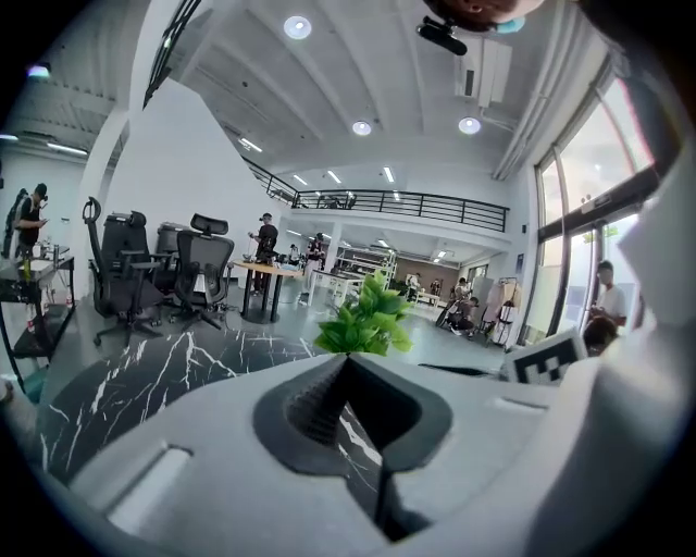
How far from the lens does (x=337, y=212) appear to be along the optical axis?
5411mm

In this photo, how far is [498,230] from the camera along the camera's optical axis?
366.3cm

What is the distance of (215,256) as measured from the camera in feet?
4.230

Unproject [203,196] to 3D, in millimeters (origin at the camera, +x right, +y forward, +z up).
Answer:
(-2733, 2340, 1498)

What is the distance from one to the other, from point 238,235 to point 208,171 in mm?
1515

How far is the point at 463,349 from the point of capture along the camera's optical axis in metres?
2.626

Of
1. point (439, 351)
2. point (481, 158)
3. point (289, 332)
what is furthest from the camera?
point (481, 158)

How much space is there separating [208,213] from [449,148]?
22.952 ft

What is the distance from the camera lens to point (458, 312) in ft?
11.414

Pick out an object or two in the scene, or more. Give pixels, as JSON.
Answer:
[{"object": "bench", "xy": [143, 381]}, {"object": "potted plant", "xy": [365, 322]}]

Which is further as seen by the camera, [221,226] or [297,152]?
[297,152]

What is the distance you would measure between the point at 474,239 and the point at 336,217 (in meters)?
4.384

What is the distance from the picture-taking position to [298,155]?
6.232m

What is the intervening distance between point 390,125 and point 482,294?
617.1 centimetres

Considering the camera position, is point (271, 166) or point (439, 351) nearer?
point (439, 351)

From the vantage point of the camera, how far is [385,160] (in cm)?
523.6

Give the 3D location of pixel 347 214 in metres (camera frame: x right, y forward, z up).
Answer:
(-0.023, 5.295, 2.019)

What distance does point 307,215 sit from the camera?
5.938 m
